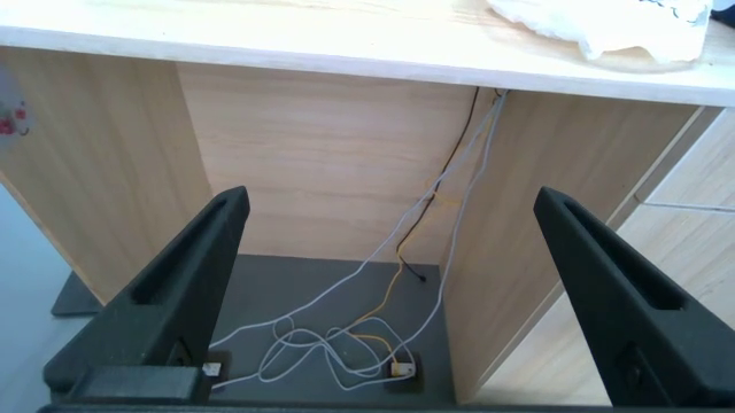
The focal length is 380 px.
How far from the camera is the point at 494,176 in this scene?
0.894m

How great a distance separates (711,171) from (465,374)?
0.754 m

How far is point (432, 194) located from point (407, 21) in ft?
2.360

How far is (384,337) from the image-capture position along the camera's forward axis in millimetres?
1156

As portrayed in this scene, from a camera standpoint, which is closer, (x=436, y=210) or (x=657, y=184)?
(x=657, y=184)

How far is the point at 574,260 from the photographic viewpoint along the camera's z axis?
11.3 cm

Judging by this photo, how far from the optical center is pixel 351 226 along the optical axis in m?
1.201

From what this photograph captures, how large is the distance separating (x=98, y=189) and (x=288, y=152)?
45.6 cm

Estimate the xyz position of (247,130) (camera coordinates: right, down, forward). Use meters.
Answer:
(-0.294, -0.211, 0.958)

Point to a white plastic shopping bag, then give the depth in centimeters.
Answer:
(598, 29), 35.1 centimeters

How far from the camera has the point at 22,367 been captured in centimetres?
106.8

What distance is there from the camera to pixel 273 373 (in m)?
1.076

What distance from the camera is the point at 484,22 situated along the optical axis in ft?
1.377

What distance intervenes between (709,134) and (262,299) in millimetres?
1107

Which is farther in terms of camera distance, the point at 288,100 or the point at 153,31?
the point at 288,100

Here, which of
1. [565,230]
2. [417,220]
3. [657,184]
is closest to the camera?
[565,230]

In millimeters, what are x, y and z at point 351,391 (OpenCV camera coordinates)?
(-40, 478, 1063)

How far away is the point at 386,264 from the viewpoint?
131.0 centimetres
